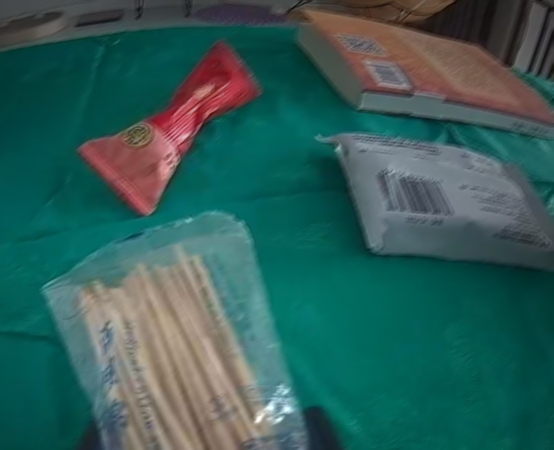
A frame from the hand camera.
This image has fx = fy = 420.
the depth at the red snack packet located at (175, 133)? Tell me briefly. Roughly 19.8 centimeters from the viewpoint.
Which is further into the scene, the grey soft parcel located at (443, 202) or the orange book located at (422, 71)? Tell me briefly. Probably the orange book.
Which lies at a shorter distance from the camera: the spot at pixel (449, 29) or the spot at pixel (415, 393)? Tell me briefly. The spot at pixel (415, 393) is closer to the camera.
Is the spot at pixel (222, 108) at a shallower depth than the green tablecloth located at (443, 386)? Nope
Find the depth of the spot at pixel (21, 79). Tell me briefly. Roughly 29.6 centimeters from the viewpoint.
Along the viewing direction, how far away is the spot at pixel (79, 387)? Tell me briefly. Its depth is about 12.1 centimeters.
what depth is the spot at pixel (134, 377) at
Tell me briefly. Maybe 9.6 centimeters.
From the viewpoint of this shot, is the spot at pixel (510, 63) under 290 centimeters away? Yep
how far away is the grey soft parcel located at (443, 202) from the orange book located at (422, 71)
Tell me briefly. Around 16.9 centimeters, point to point.
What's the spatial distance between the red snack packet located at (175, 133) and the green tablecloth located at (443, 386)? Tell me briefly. Approximately 16.0 centimeters.
